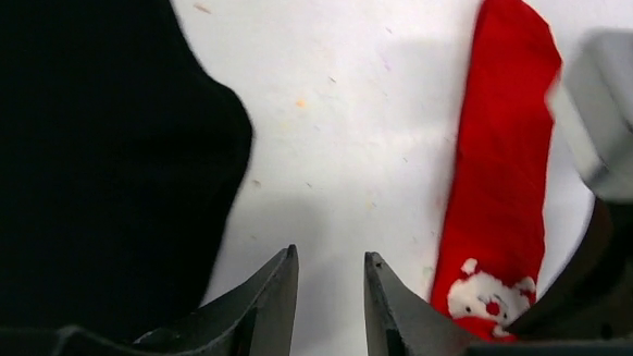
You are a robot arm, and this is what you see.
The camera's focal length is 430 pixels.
<question>Would shifting the short black fabric sock seen at (126, 146) a little to the left in the picture bring it closer to the red sock seen at (492, 245) there?</question>
<answer>no</answer>
<question>Is the strip of image to the left of the short black fabric sock seen at (126, 146) narrower than the strip to its right?</question>
<answer>yes</answer>
<question>If this were one lens of a stereo pair, which would show the larger disparity between left and right images: the short black fabric sock seen at (126, 146) or the red sock seen at (492, 245)?</question>
<answer>the short black fabric sock</answer>
<question>Pushing the red sock seen at (492, 245) rightward: does that bring it nearer the image centre?</question>
<answer>no</answer>
